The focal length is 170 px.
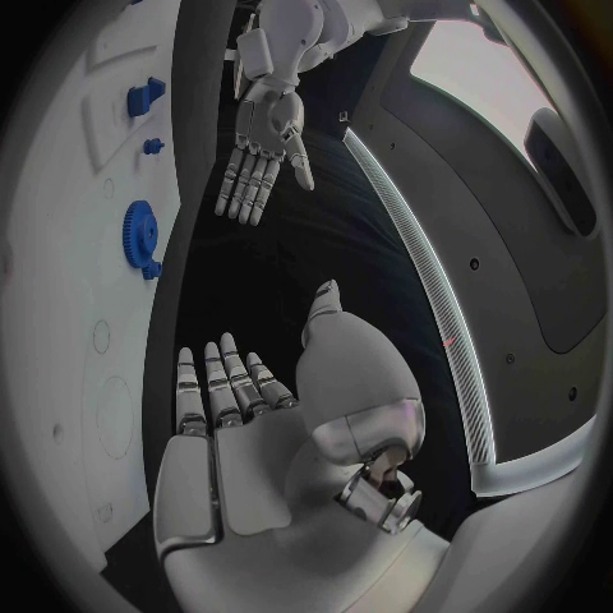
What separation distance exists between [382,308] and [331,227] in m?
0.553

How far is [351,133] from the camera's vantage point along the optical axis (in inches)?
87.89

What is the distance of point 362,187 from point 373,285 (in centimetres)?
122.8

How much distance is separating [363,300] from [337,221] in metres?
0.561

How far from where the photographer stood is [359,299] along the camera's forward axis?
0.932 metres

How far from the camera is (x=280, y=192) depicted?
108.4 centimetres

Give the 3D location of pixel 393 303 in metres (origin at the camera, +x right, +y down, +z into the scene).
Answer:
(0.599, -0.013, 1.028)

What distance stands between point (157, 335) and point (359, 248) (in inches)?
47.07

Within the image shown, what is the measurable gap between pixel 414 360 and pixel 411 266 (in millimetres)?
776

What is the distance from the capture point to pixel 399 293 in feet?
3.621

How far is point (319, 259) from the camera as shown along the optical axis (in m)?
0.944

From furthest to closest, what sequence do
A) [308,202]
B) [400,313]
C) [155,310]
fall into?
1. [308,202]
2. [400,313]
3. [155,310]

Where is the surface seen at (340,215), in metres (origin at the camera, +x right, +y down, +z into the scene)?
(0.300, -0.573, 1.265)

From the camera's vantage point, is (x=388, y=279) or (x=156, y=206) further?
(x=388, y=279)

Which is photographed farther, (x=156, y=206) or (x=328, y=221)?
(x=328, y=221)

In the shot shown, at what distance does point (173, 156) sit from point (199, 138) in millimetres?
204

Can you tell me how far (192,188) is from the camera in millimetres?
337

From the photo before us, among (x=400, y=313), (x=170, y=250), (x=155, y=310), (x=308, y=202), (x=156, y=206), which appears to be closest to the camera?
(x=156, y=206)

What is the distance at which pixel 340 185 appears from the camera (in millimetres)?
1535

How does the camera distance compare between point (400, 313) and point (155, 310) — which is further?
point (400, 313)

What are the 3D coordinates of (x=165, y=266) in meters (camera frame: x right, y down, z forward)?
(-0.238, -0.055, 0.239)

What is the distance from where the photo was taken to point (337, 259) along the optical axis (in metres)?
1.007

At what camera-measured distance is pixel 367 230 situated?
4.326 ft
